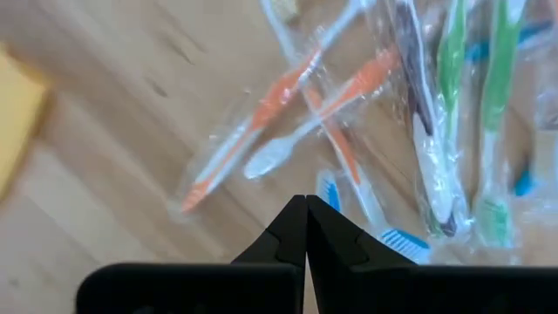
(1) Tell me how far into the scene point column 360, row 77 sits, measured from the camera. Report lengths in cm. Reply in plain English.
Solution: The distance between the lens and point column 360, row 77 is 14.7 cm.
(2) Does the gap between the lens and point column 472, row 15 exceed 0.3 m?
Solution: no
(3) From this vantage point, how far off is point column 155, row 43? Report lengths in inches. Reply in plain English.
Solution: From the viewpoint of this photo, point column 155, row 43 is 6.5 in away.
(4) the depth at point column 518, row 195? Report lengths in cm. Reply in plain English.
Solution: The range from the camera to point column 518, row 195 is 15.0 cm.
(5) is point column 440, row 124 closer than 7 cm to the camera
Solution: no
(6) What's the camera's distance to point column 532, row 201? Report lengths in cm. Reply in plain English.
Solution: Relative to the camera, point column 532, row 201 sits at a depth of 15.0 cm.
